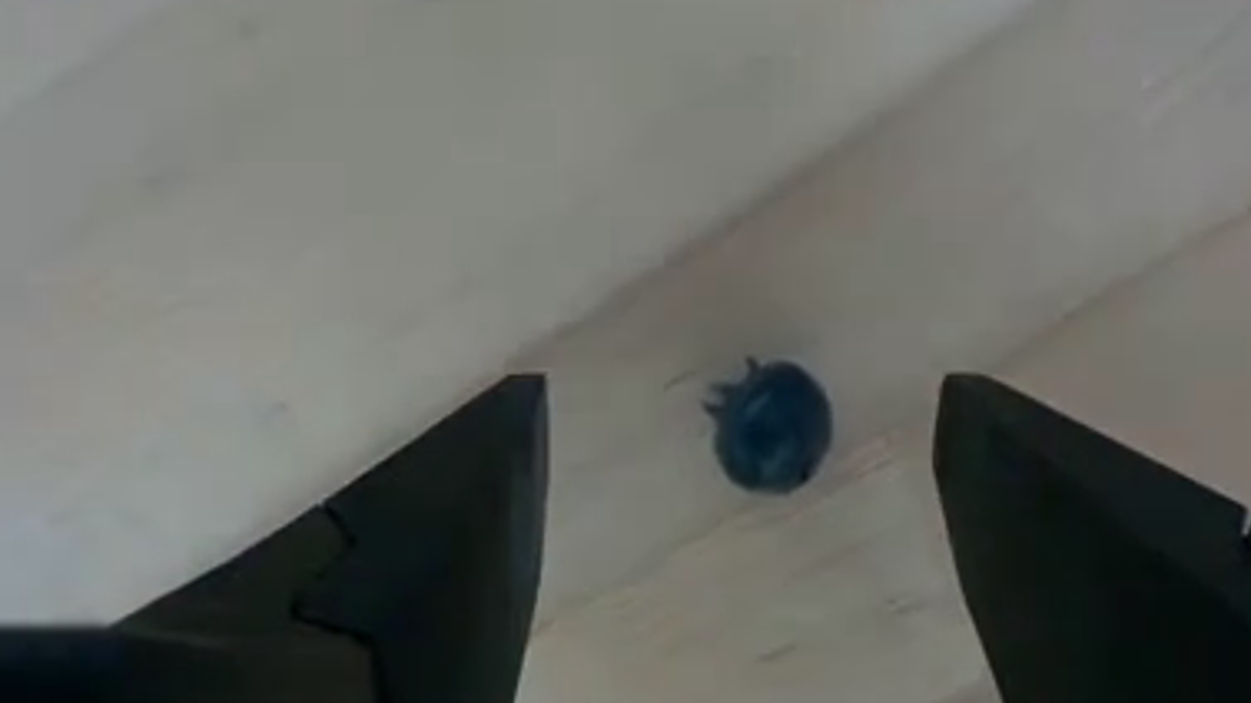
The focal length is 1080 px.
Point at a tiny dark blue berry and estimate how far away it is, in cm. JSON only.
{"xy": [768, 409], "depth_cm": 12.9}
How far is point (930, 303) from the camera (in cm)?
13.2
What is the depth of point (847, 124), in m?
0.131
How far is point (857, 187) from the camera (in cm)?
13.1
